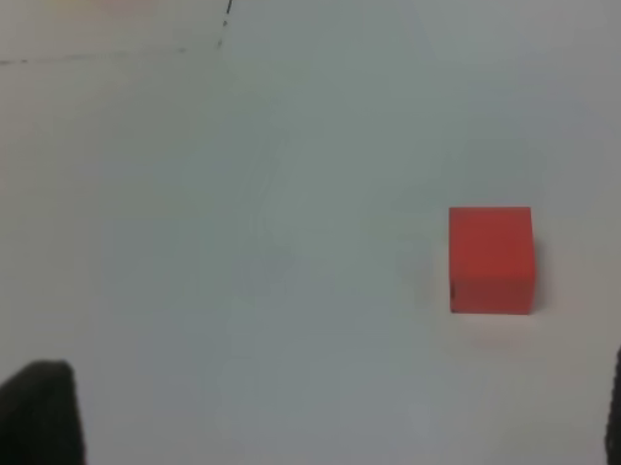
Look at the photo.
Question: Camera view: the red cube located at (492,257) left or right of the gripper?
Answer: Right

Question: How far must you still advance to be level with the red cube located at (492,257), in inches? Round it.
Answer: 8 inches

